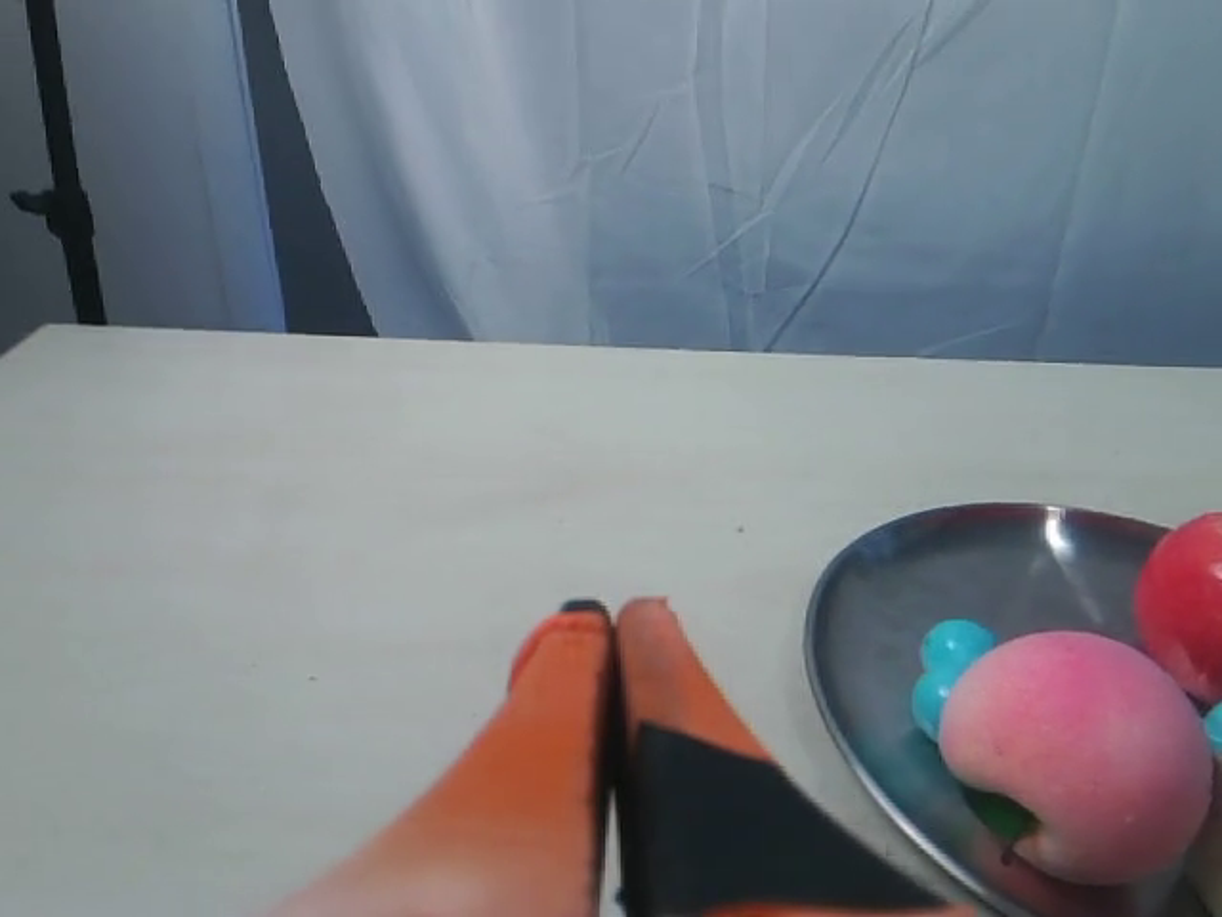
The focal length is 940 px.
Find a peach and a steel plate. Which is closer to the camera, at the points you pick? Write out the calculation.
Peach: pixel (1074, 753), depth ≈ 27.7 cm
Steel plate: pixel (858, 593), depth ≈ 41.3 cm
Compare the depths: 27.7 < 41.3
Answer: peach
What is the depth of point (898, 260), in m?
0.805
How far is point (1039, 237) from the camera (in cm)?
78.2
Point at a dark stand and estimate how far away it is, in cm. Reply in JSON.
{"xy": [56, 170], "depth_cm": 58.6}
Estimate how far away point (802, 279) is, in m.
0.821
